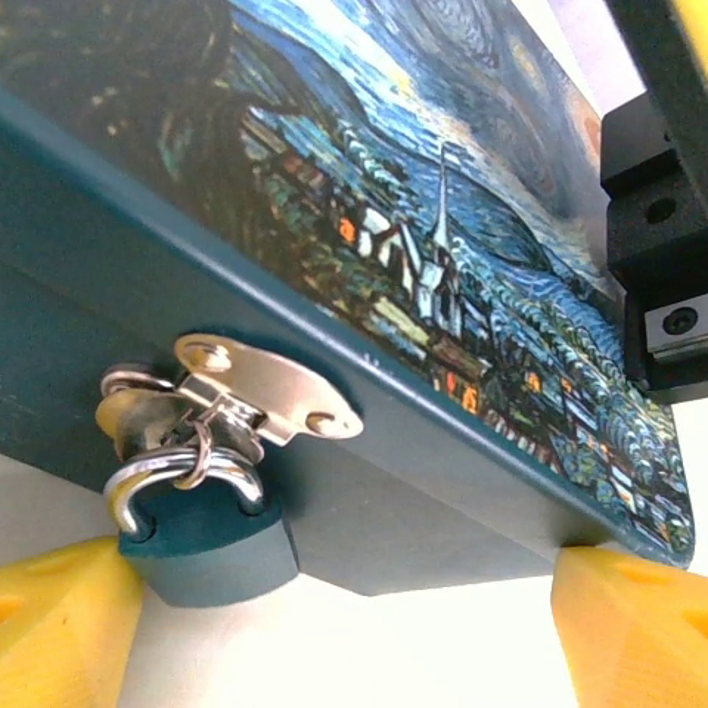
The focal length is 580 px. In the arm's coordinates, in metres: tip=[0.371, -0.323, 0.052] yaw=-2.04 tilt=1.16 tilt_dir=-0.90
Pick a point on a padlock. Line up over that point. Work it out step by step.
Padlock: pixel (198, 537)
Spot straight below the gripper: (218, 594)
Offset right in the picture ≈ -0.026 m
Offset up in the picture ≈ 0.001 m
Picture right, in the arm's axes = (cos(yaw), sin(yaw)) = (cos(-2.04), sin(-2.04)) = (-0.452, -0.892)
Picture up, in the arm's axes = (-sin(yaw), cos(yaw)) = (0.892, -0.452)
Move = offset right × picture right + offset up × picture up = -0.026 × (-0.452, -0.892) + 0.001 × (0.892, -0.452) = (0.013, 0.023) m
Target = tip + move = (0.371, -0.323) + (0.013, 0.023) = (0.384, -0.300) m
Distance to move = √(0.013² + 0.023²) = 0.026 m
Lined up before moving (within 0.02 m)? 0.026 ≥ 0.02, so no
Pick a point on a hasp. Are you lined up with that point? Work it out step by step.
Hasp: pixel (273, 393)
Spot straight below the gripper: (218, 594)
Offset right in the picture ≈ -0.035 m (measured in the arm's xy plane; from this camera angle, the point appears right of the landing spot)
Offset up in the picture ≈ 0.010 m
Picture right, in the arm's axes = (cos(yaw), sin(yaw)) = (cos(-2.04), sin(-2.04)) = (-0.452, -0.892)
Picture up, in the arm's axes = (-sin(yaw), cos(yaw)) = (0.892, -0.452)
Move = offset right × picture right + offset up × picture up = -0.035 × (-0.452, -0.892) + 0.010 × (0.892, -0.452) = (0.025, 0.027) m
Target = tip + move = (0.371, -0.323) + (0.025, 0.027) = (0.396, -0.296) m
Distance to move = √(0.025² + 0.027²) = 0.037 m
Lined up (within 0.02 m)? 0.037 ≥ 0.02, so no
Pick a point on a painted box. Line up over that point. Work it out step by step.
Painted box: pixel (441, 297)
Spot straight below the gripper: (218, 594)
Offset right in the picture ≈ -0.018 m (measured in the arm's xy plane; from this camera angle, the point appears right of the landing spot)
Offset up in the picture ≈ 0.025 m
Picture right, in the arm's axes = (cos(yaw), sin(yaw)) = (cos(-2.04), sin(-2.04)) = (-0.452, -0.892)
Picture up, in the arm's axes = (-sin(yaw), cos(yaw)) = (0.892, -0.452)
Move = offset right × picture right + offset up × picture up = -0.018 × (-0.452, -0.892) + 0.025 × (0.892, -0.452) = (0.030, 0.005) m
Target = tip + move = (0.371, -0.323) + (0.030, 0.005) = (0.401, -0.318) m
Distance to move = √(0.030² + 0.005²) = 0.030 m
Lined up before moving (within 0.02 m)? 0.030 ≥ 0.02, so no
